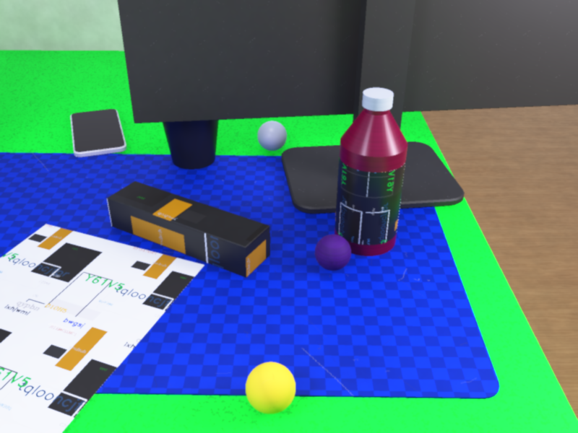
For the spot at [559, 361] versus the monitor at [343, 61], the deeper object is the spot at [559, 361].
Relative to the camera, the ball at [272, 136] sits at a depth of 85.9 cm.
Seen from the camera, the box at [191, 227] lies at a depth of 64.4 cm.
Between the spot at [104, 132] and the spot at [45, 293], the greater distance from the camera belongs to the spot at [104, 132].
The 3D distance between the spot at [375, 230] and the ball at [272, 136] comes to 26.9 cm.
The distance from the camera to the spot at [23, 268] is 64.6 cm.
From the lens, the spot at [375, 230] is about 65.3 cm away.
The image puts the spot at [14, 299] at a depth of 60.3 cm.
